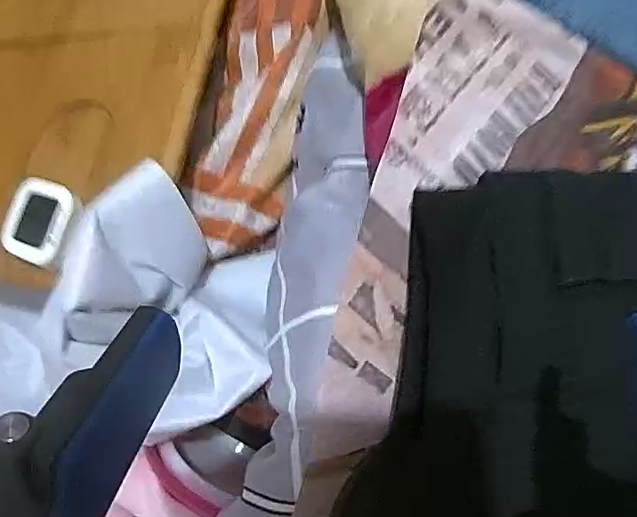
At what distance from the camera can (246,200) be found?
0.309 meters

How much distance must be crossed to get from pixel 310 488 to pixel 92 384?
127 millimetres

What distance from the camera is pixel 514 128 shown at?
7.87 inches

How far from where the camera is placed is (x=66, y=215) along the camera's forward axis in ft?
0.833

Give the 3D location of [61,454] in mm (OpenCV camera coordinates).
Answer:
(-39, 30, 72)

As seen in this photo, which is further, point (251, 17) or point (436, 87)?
point (251, 17)

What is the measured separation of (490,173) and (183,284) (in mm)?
159

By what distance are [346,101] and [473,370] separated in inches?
6.51

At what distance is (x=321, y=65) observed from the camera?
0.301 metres

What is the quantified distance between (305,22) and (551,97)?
18.1cm

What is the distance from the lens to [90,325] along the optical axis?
223mm

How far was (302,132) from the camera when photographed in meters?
0.303

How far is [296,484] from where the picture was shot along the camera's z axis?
19.3 centimetres

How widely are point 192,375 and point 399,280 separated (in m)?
0.115

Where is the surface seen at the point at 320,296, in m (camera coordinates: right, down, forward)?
(0.001, 0.015, 0.221)

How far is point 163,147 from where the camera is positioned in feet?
0.893

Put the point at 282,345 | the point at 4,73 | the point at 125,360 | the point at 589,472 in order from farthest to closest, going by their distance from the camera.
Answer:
the point at 4,73, the point at 282,345, the point at 589,472, the point at 125,360

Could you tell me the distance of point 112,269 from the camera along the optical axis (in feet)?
0.767

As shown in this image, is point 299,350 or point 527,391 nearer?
point 527,391

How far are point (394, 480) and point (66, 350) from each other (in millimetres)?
145

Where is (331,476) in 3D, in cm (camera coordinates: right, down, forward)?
(0.3, 8.2, 19.5)

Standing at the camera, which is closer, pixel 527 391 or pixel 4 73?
pixel 527 391

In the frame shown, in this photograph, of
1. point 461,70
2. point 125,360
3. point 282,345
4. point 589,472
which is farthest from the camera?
point 282,345
